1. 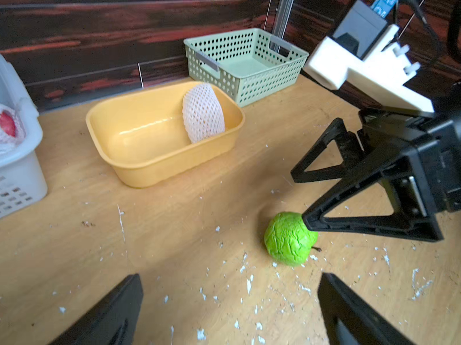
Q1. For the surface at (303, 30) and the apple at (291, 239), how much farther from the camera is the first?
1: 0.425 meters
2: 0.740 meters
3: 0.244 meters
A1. 1

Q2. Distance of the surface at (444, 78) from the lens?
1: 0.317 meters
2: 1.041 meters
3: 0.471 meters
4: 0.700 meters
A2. 3

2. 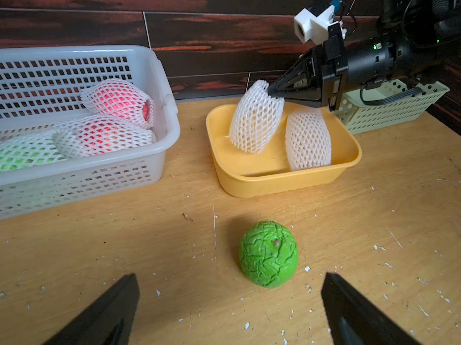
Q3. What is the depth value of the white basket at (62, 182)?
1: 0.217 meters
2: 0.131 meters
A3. 1

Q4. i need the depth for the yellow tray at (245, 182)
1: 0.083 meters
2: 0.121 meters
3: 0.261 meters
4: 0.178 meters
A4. 3

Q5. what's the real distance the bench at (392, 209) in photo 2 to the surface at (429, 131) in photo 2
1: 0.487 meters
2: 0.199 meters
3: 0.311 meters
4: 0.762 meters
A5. 3

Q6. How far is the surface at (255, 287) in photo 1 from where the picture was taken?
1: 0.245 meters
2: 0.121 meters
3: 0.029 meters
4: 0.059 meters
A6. 1

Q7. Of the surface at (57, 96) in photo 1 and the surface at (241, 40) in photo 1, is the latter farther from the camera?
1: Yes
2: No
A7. 1

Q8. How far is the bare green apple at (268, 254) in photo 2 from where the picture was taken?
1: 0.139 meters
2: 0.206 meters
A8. 2

